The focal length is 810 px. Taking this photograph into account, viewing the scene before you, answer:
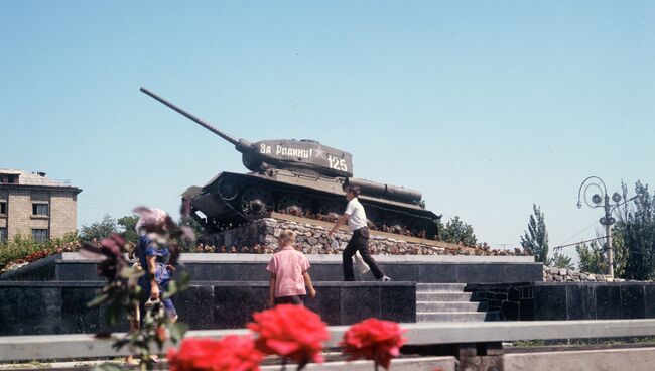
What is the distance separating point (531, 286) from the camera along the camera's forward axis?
42.2 feet

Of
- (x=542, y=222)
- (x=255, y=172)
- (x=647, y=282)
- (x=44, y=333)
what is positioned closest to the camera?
(x=44, y=333)

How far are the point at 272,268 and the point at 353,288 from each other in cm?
352

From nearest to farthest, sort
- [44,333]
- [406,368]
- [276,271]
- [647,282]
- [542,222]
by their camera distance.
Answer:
[406,368], [276,271], [44,333], [647,282], [542,222]

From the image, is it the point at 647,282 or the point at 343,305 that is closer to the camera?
the point at 343,305

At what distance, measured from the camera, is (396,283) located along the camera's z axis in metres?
11.5

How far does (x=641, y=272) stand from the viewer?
3494cm

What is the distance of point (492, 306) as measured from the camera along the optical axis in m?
14.2

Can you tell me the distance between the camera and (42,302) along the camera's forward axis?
9859 millimetres

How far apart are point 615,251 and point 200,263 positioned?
2665 centimetres

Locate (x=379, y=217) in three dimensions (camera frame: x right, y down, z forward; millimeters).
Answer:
(1662, 1017, 26016)

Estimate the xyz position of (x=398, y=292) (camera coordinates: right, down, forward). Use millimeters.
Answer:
(1005, 1518, 11492)

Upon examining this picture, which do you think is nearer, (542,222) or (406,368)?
(406,368)

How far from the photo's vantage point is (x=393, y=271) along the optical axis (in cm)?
1688

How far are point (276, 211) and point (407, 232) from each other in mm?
4272

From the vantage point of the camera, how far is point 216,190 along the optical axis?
2398 cm

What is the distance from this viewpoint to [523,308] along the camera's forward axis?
1312 cm

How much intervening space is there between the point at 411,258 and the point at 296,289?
9.68m

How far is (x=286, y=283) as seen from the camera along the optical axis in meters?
7.81

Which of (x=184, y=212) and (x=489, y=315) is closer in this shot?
(x=184, y=212)

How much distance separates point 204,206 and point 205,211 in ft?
1.35

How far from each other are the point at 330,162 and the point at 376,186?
1.67 meters

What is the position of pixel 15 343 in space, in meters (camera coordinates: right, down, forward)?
(-1.64, 0.83, 4.26)
